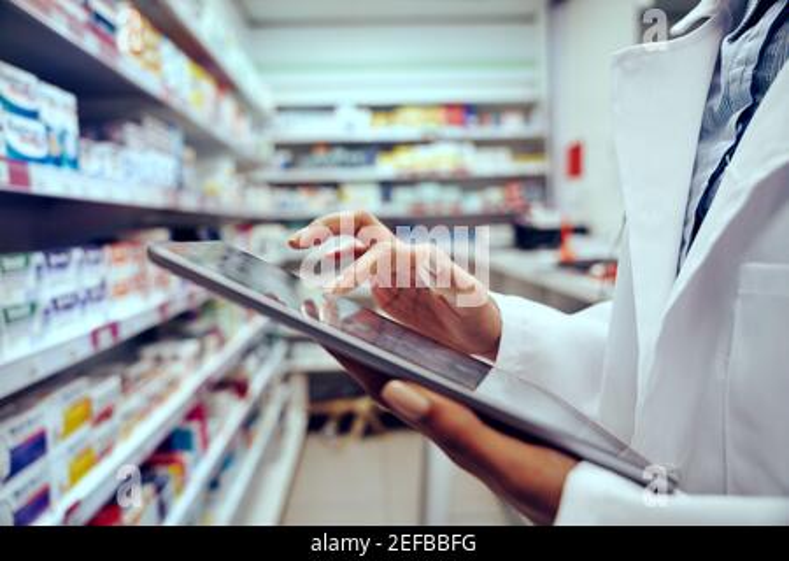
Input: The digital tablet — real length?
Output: 9.6 inches
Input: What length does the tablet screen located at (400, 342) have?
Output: 9.2 inches
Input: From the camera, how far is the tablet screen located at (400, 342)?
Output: 12.4 inches
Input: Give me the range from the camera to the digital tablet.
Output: 11.6 inches
